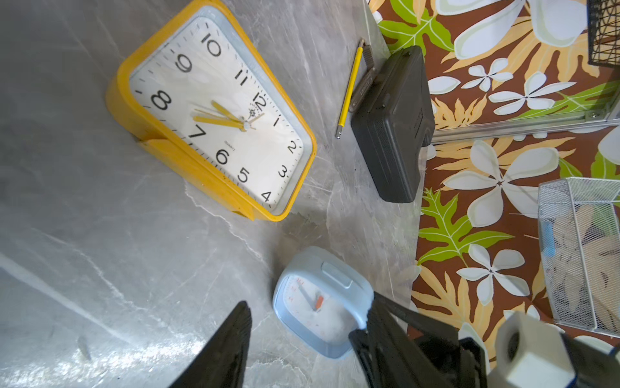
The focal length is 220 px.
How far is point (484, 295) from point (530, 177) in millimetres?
323

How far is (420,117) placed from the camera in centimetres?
42.5

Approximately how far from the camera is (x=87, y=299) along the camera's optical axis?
0.441 ft

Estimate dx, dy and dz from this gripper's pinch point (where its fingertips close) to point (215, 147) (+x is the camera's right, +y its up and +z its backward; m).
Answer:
(-0.069, 0.081, -0.068)

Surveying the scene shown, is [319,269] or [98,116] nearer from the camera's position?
[98,116]

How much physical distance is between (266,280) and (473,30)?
57.5cm

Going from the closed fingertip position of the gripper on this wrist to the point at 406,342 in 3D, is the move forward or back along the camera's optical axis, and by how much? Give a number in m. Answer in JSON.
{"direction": "back", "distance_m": 0.025}

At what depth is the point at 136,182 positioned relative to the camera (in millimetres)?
151

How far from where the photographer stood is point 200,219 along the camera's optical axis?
0.18 metres

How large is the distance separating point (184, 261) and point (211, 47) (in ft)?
0.51

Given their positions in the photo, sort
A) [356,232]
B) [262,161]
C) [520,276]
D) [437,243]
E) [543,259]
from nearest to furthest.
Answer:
[262,161]
[356,232]
[543,259]
[520,276]
[437,243]

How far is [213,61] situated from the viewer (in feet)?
0.52

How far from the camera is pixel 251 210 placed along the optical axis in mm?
173

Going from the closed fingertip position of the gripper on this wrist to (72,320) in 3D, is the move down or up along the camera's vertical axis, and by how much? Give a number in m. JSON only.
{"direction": "down", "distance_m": 0.022}

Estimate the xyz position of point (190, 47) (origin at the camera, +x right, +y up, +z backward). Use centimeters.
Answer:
(-8.0, 9.2, -14.7)

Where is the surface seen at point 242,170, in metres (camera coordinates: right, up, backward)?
(-0.055, 0.017, -0.181)

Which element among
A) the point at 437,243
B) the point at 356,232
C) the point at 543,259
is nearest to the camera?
the point at 356,232

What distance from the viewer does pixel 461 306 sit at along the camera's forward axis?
0.59 m

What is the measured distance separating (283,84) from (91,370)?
270mm

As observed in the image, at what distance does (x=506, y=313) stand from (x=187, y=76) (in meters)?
0.77

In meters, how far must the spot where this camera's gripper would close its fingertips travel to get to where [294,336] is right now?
0.21

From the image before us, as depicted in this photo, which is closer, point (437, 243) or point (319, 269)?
point (319, 269)

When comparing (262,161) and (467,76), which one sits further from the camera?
(467,76)

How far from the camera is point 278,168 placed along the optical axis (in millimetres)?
209

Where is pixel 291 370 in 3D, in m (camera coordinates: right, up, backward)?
(-0.021, -0.207, -0.270)

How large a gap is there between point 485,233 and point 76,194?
802 millimetres

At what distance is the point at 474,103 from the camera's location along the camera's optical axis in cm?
60.3
